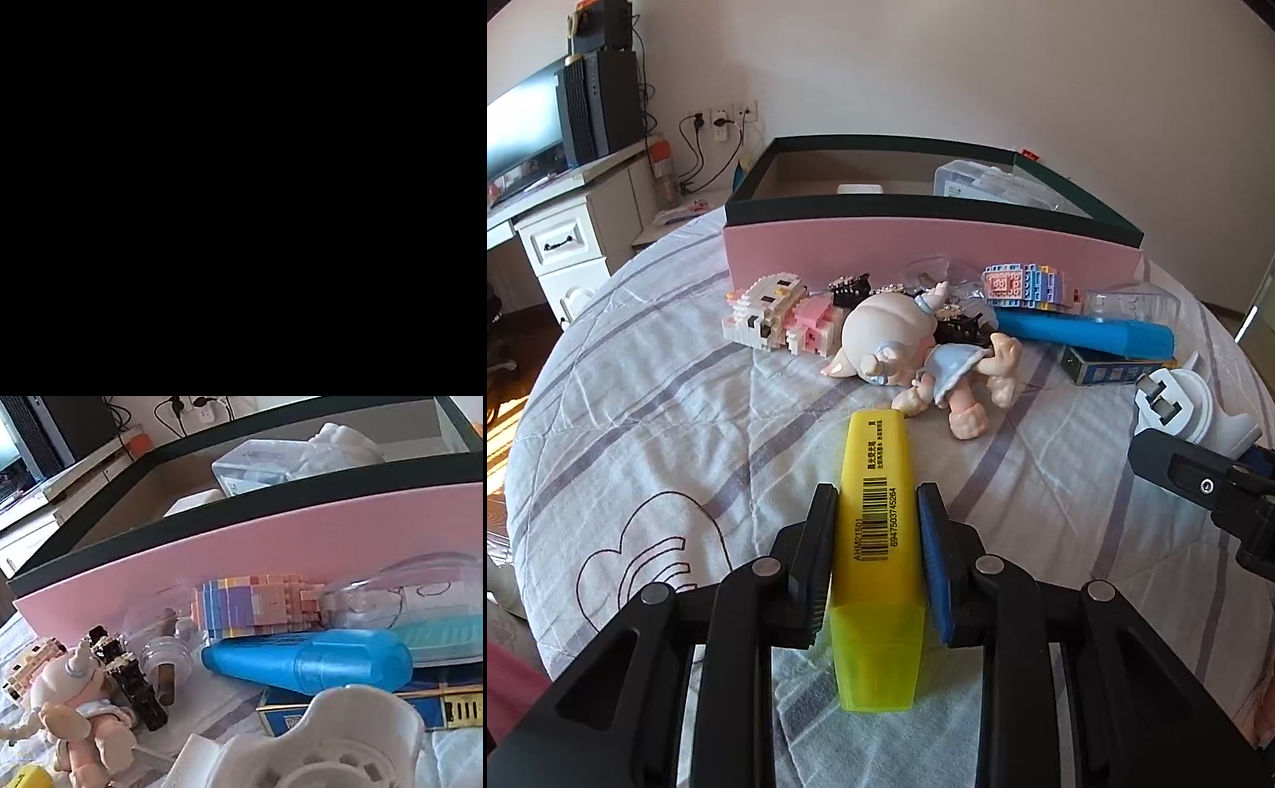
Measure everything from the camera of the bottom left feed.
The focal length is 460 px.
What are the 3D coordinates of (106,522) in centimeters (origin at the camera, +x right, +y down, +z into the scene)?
(-11.2, -6.3, 37.5)

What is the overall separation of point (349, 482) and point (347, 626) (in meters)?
0.063

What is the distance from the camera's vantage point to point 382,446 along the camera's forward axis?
1.255 feet

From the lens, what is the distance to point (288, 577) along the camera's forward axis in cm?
18.3

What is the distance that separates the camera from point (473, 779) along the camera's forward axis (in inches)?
4.37

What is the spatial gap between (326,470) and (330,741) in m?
0.161

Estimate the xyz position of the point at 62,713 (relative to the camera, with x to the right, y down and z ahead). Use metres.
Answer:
(-0.067, 0.041, 0.156)

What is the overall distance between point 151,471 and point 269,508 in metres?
0.280

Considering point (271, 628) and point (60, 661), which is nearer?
point (271, 628)

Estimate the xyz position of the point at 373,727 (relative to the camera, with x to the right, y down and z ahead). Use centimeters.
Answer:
(2.8, 2.8, 9.1)

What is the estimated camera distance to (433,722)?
131mm

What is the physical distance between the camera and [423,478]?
17.6 centimetres

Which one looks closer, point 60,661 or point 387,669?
point 387,669

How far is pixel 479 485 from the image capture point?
0.552ft

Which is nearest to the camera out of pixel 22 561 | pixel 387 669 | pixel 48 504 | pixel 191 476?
pixel 387 669

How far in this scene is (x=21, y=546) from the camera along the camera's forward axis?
1154mm

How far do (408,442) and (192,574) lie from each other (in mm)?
254

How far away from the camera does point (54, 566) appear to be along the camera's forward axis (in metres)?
0.254

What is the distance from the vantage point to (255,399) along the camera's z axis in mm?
1341

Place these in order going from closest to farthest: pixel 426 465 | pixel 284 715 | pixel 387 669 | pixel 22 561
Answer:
pixel 387 669 < pixel 284 715 < pixel 426 465 < pixel 22 561

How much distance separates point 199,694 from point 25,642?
196 millimetres

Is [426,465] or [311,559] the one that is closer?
[426,465]

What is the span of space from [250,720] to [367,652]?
63 millimetres
